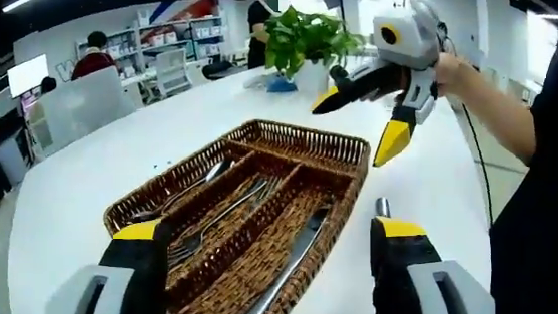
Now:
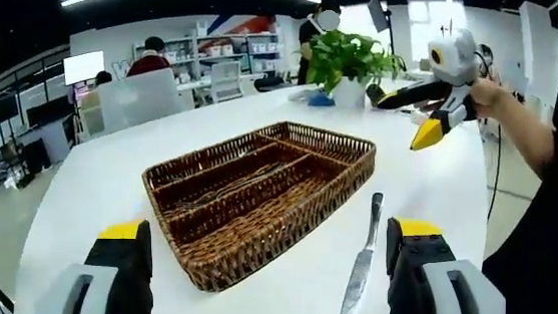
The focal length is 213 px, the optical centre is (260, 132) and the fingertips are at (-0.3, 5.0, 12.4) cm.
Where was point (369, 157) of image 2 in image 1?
[363, 159]
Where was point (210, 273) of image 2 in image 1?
out of view
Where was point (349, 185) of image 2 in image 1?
[352, 197]
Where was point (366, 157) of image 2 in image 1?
[361, 160]
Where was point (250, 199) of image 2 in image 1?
[246, 234]
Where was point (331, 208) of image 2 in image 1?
[341, 227]
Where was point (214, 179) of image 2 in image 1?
[192, 210]
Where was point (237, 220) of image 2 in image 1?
[237, 263]
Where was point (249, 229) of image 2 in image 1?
[256, 272]
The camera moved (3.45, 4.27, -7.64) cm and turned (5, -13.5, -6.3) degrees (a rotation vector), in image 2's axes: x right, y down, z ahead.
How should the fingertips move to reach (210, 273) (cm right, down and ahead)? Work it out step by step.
Match in image 1: out of view, so can't triangulate
Estimated depth ≈ 15.7 cm
Right of the camera ≈ -4.4 cm
Down from the camera ≈ 12.6 cm
From the fingertips = (right, down, depth) - fingertips = (-4.4, 12.6, 15.7) - (-0.3, 5.0, 12.4) = (-4.1, 7.6, 3.3) cm
Between the fingers? no
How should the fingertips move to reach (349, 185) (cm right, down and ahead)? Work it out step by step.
Match in image 1: (352, 197)
Lens distortion: large, but it mostly cancels out here
With the camera's turn undone = (352, 197) rotated by (-5, 13.5, 6.3) degrees = (414, 244)
Disparity in x = 414 - 349 = 65 px
Pixels from centre = 414 - 260 = 154 px
Depth = (focal length × move right - pixels from centre × move ahead) / disparity = (213 × 3.45 - 154 × (-7.64)) / 65 = (734.85 - (-1176.56)) / 65 = 1911.41 / 65 = 29.4 cm
Right of the camera ≈ 13.4 cm
Down from the camera ≈ 7.9 cm
From the fingertips = (right, down, depth) - fingertips = (13.4, 7.9, 29.4) - (-0.3, 5.0, 12.4) = (13.7, 2.9, 17.0) cm
Between the fingers? no
